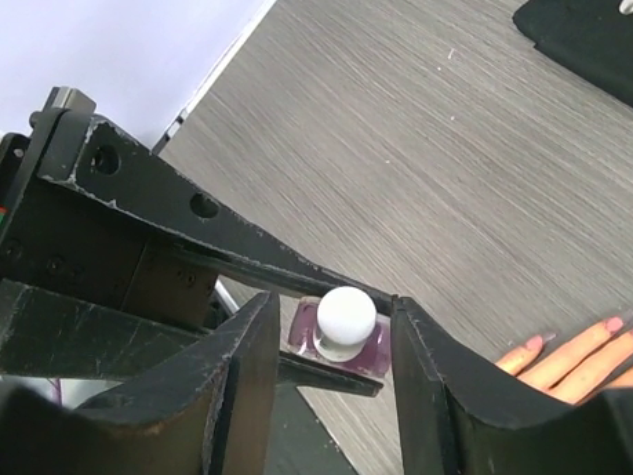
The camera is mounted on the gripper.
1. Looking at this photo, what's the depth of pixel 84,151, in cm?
14 centimeters
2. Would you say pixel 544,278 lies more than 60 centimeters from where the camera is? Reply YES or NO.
NO
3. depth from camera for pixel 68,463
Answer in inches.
2 inches
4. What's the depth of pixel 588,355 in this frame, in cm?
38 centimeters
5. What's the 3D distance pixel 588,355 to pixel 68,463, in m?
0.40 meters
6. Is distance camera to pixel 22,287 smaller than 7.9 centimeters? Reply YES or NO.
NO
